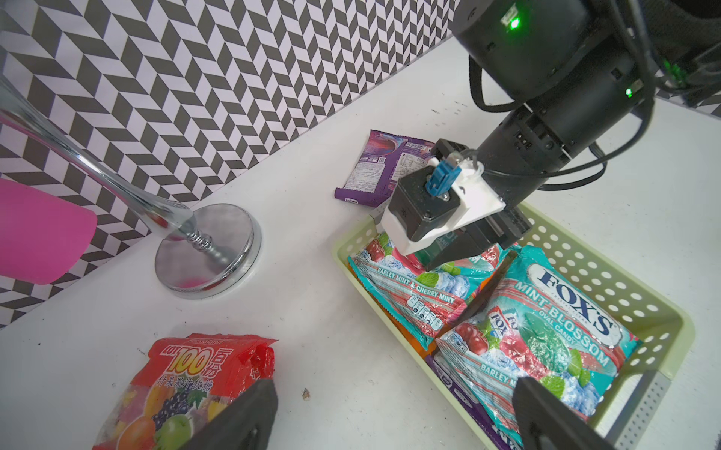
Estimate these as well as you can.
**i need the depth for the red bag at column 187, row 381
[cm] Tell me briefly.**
Somewhere near 27.2cm.

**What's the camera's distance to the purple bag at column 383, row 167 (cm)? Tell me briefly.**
Roughly 46.2cm from the viewpoint.

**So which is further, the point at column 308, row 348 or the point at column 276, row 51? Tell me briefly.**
The point at column 276, row 51, by depth.

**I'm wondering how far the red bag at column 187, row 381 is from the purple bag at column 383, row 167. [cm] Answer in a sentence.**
I'd say 39.3cm.

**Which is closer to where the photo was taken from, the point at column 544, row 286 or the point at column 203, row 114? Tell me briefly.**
the point at column 544, row 286

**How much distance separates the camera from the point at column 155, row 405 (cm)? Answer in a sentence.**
That's 26.5cm.

